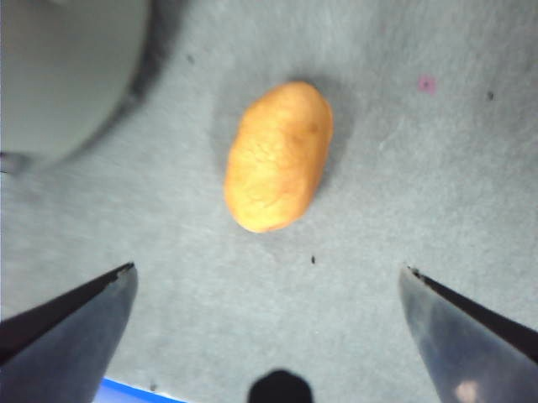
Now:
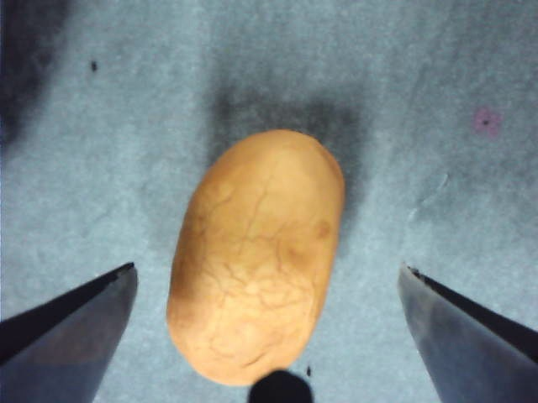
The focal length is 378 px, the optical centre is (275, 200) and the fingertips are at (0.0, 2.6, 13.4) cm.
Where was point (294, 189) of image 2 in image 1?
[297, 104]
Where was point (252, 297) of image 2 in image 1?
[272, 162]
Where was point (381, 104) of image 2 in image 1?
[360, 75]
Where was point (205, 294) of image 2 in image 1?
[246, 162]
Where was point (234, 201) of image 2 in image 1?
[264, 112]
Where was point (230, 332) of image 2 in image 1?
[259, 185]
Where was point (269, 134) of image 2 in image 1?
[287, 83]
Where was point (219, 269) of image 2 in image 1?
[255, 147]
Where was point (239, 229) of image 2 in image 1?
[266, 125]
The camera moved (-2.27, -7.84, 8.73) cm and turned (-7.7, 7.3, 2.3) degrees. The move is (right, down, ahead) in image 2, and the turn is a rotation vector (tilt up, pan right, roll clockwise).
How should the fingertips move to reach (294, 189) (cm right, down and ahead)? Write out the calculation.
Same point in image 1: (297, 104)
Lens distortion: small
Without the rotation = (297, 104) rotated by (7.7, -7.3, -2.3) degrees = (244, 48)
Shift in y = 48 - 189 = -141 px
Pixels from centre = 48 - 200 = -152 px
Depth = (focal length * move down - pixels from centre * move ahead) / shift = (378 * (-7.84) - (-152) * 8.73) / (-141) = (-2963.52 - (-1326.96)) / (-141) = -1636.56 / (-141) = 11.6 cm
Right of the camera = (x - centre x) * depth / focal length = (294 - 275) * 11.6 / 378 = 0.6 cm
Down from the camera = (y - centre y) * depth / focal length = (189 - 200) * 11.6 / 378 = -0.3 cm
Offset = (right, down, depth) - fingertips = (0.6, -0.3, 11.6) - (0.0, 2.6, 13.4) = (0.6, -2.9, -1.8) cm
Would the fingertips close on that exact spot? no
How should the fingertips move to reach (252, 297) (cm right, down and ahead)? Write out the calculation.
Same point in image 1: (272, 162)
Lens distortion: small
Without the rotation = (272, 162) rotated by (7.7, -7.3, -2.3) degrees = (220, 110)
Shift in y = 110 - 297 = -187 px
Pixels from centre = 110 - 200 = -90 px
Depth = (focal length * move down - pixels from centre * move ahead) / shift = (378 * (-7.84) - (-90) * 8.73) / (-187) = (-2963.52 - (-785.7)) / (-187) = -2177.82 / (-187) = 11.6 cm
Right of the camera = (x - centre x) * depth / focal length = (252 - 275) * 11.6 / 378 = -0.7 cm
Down from the camera = (y - centre y) * depth / focal length = (297 - 200) * 11.6 / 378 = 3.0 cm
Offset = (right, down, depth) - fingertips = (-0.7, 3.0, 11.6) - (0.0, 2.6, 13.4) = (-0.7, 0.4, -1.8) cm
Would the fingertips close on that exact spot? yes
